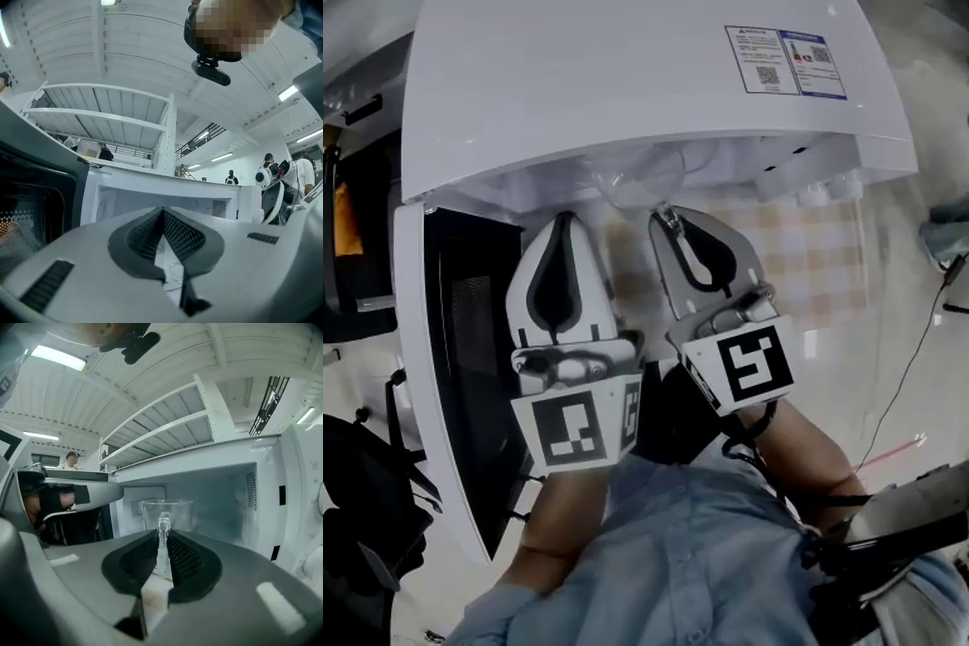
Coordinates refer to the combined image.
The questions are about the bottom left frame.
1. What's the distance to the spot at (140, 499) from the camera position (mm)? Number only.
325
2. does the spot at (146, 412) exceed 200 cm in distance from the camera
No
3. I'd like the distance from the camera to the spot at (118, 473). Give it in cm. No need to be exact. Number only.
22
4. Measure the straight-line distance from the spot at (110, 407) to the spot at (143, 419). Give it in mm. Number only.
1483
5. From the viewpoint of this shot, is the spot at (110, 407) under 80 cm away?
No
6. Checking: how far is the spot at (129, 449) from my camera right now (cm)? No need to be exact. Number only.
122
